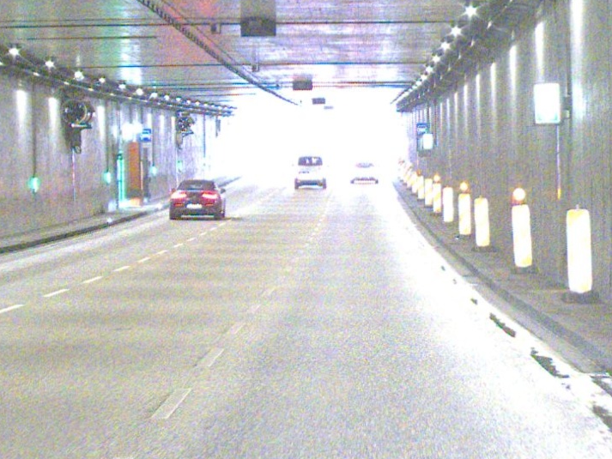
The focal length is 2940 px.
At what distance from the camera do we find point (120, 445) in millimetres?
17940

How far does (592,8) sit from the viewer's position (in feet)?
139

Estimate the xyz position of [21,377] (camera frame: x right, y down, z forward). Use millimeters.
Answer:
(-2328, 1207, 24179)

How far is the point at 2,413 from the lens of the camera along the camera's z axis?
20094mm

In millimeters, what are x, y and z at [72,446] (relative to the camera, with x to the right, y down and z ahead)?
(-1427, 1317, 18047)

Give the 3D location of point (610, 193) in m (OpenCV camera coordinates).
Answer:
(3.91, -0.45, 37.64)

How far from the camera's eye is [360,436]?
61.7 ft

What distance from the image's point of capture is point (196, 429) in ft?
63.6

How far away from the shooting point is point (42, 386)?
22.9 meters

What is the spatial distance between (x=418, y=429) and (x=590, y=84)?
81.1 ft

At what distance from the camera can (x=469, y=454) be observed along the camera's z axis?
1796 cm

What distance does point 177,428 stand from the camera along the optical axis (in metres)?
19.3

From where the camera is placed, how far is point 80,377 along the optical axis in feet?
79.7
